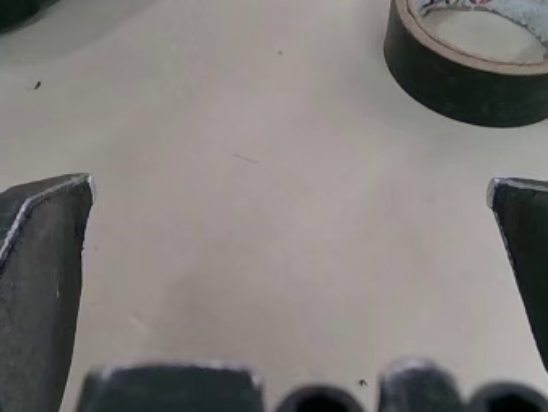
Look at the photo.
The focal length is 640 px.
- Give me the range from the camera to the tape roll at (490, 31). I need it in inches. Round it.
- 7 inches.
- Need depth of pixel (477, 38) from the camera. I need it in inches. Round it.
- 7 inches.
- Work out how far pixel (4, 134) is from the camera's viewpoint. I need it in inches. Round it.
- 6 inches.
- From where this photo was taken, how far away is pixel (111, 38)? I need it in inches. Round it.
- 7 inches.
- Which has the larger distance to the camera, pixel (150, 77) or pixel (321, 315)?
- Pixel (150, 77).
